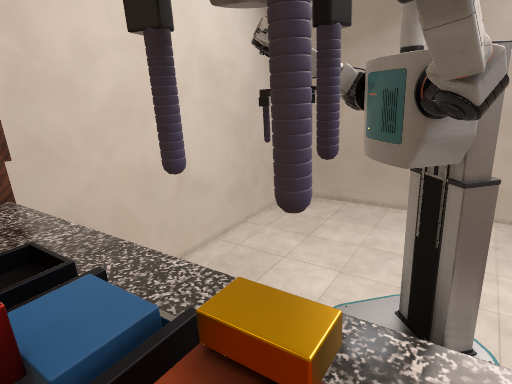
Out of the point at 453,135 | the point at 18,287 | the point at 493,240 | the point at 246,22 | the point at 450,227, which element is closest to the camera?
the point at 18,287

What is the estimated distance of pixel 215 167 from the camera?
2644mm

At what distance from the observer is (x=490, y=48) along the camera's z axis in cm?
58.9

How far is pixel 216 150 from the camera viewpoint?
103.51 inches

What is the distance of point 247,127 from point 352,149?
1099 millimetres

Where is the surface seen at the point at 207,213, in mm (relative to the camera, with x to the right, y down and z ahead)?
(-391, 173, 2632)

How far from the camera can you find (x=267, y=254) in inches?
95.50

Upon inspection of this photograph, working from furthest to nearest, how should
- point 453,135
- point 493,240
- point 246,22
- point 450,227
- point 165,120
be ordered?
point 246,22
point 493,240
point 450,227
point 453,135
point 165,120

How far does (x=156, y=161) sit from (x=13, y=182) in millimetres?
812

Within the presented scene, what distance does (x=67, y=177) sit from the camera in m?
1.698

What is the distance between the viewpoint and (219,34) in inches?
98.30

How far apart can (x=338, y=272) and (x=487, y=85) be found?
167.6 cm

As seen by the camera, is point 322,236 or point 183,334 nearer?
point 183,334

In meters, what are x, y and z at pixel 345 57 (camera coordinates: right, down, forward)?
(0.838, -1.259, 3.058)

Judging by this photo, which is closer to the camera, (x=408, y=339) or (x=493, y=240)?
(x=408, y=339)

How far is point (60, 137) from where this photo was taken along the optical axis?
1.646 m

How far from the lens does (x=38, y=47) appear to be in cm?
152.0

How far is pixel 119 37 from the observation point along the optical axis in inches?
72.41

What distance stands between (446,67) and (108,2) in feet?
5.959

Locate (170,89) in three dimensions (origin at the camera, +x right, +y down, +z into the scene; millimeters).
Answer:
(-55, -66, 211)

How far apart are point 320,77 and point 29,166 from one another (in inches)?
68.07

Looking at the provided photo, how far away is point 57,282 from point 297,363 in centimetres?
30.6

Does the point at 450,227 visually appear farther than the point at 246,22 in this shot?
No
